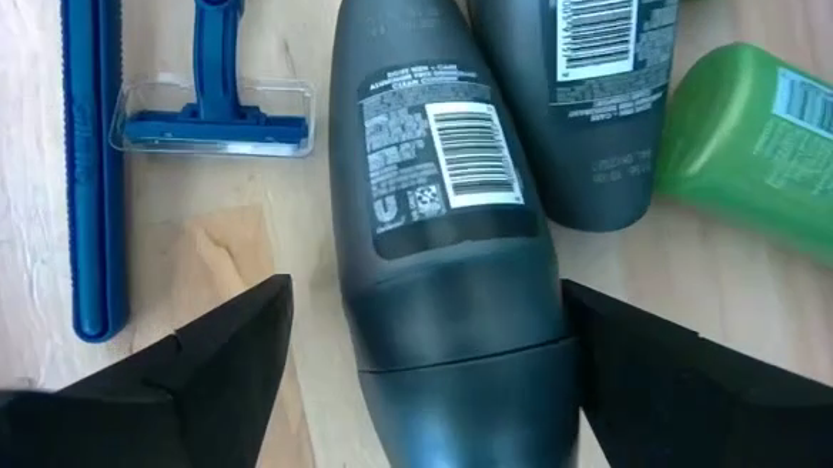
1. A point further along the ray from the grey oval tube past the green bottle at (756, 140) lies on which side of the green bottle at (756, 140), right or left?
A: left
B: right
B
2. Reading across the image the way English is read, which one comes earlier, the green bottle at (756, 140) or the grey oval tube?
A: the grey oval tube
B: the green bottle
A
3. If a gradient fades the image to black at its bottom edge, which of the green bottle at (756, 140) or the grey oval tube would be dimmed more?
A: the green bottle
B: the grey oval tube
B
